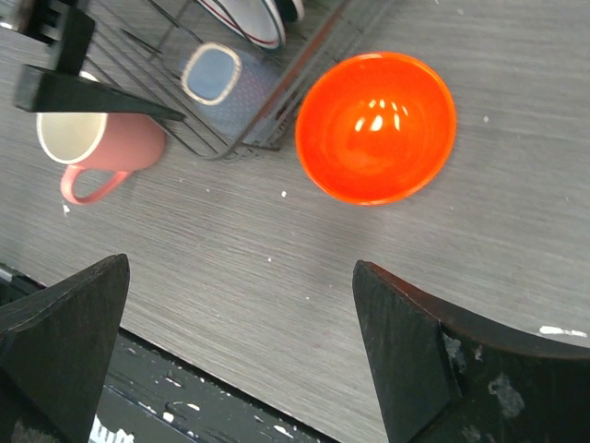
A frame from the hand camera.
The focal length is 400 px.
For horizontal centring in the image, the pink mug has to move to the right.
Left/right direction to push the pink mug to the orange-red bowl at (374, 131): right.
